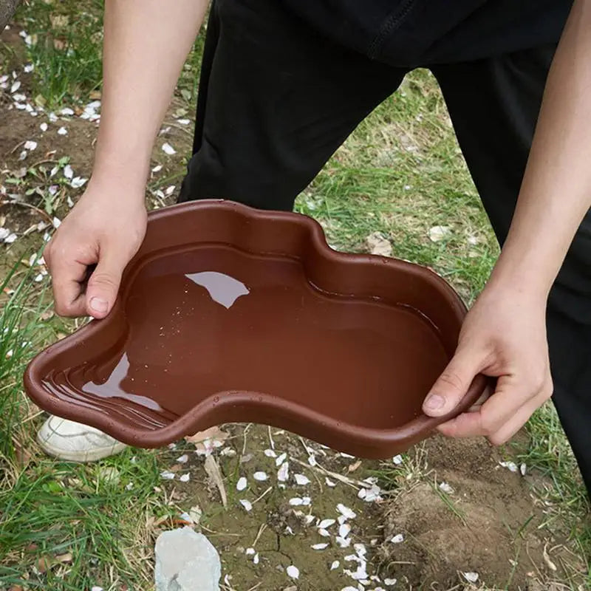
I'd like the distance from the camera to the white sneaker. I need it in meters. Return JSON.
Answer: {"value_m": 1.39}
